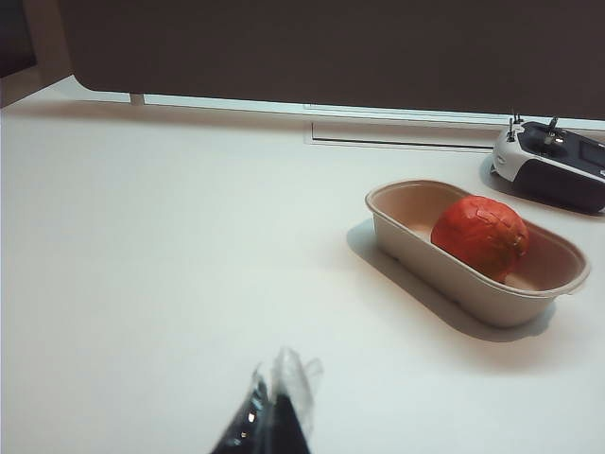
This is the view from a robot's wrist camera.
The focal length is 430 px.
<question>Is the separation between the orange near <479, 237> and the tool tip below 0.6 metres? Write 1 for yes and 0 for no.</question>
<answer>1</answer>
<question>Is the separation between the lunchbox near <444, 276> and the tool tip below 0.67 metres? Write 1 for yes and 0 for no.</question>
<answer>1</answer>
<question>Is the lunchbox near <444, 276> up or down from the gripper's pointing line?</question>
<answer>down</answer>
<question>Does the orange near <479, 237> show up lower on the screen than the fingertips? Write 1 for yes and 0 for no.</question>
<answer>0</answer>
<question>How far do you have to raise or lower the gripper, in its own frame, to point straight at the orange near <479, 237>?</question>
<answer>down by 0.091 metres</answer>
